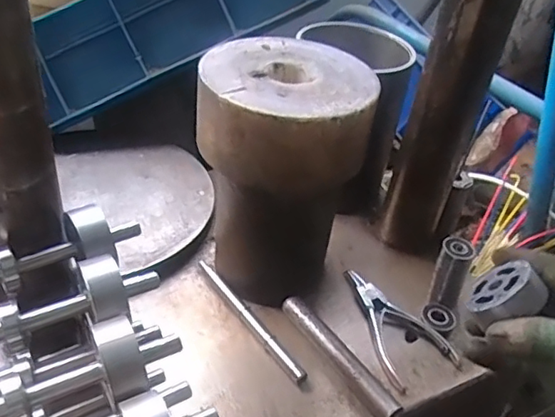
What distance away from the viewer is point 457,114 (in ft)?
1.742

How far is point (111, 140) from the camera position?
2.248 feet

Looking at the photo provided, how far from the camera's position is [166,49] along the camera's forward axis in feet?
2.237

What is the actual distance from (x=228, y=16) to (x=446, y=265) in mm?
399

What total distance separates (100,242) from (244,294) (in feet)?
0.658

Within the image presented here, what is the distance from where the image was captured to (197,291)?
21.61 inches

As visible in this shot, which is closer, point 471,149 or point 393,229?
point 393,229

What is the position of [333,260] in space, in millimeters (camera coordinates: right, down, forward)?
(60, 56, 599)

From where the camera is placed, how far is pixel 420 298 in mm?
571

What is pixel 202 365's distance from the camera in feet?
1.588

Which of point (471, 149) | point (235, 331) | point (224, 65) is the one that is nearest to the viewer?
point (224, 65)

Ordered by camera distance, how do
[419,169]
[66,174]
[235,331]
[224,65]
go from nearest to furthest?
[224,65], [235,331], [419,169], [66,174]

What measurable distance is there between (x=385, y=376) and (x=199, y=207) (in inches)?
10.41

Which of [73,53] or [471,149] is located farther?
[471,149]

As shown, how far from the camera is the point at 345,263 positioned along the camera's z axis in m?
0.602

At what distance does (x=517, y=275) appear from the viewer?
377mm

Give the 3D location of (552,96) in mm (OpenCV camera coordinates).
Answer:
(308, -126, 625)

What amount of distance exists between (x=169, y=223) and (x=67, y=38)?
0.251 meters

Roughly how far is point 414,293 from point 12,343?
0.392 m

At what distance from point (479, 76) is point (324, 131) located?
0.187 meters

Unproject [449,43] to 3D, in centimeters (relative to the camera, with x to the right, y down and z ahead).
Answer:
(15.2, -14.5, 49.1)

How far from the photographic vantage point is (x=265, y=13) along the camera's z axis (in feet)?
2.317

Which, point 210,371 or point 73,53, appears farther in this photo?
point 73,53
